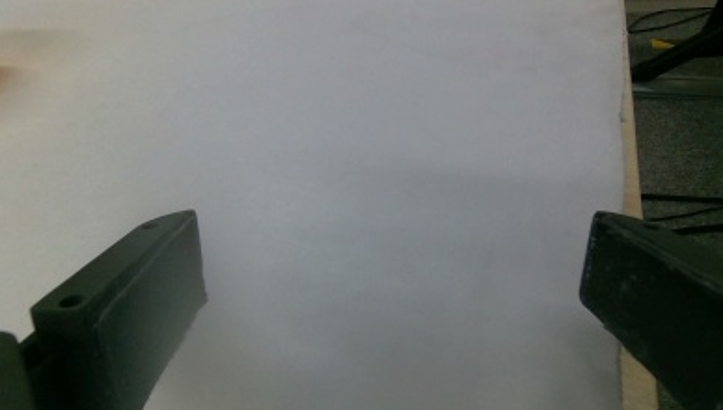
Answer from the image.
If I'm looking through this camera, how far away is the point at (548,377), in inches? Around 4.2 inches.
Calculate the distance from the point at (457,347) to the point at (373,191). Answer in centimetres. Around 6.3 centimetres.
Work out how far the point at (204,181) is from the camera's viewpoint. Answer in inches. Around 6.6 inches.
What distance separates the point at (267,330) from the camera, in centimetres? Around 12.4 centimetres.
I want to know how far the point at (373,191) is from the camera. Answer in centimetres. Around 15.2 centimetres.
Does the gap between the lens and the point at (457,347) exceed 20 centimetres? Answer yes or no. No.
